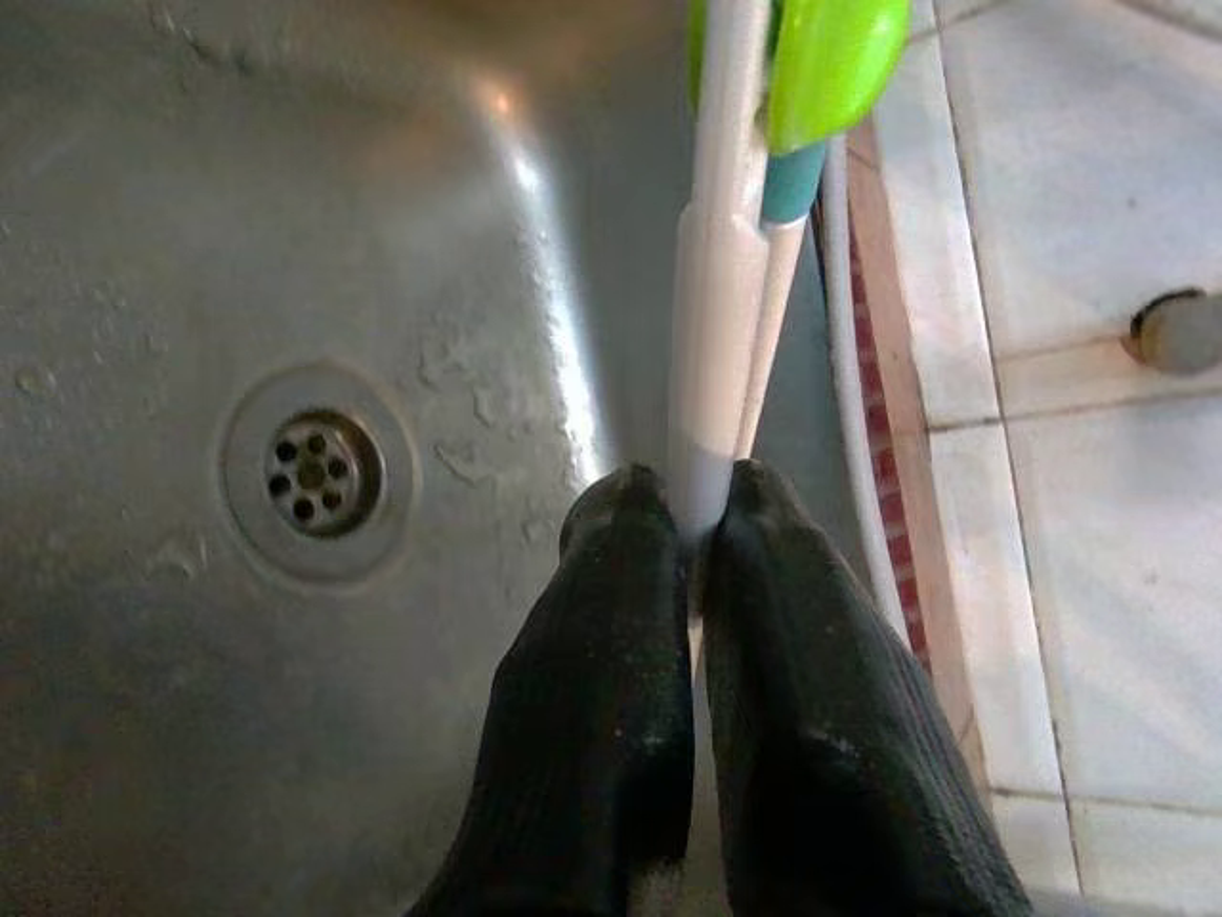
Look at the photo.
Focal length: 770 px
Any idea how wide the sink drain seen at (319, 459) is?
roughly 8.3 cm

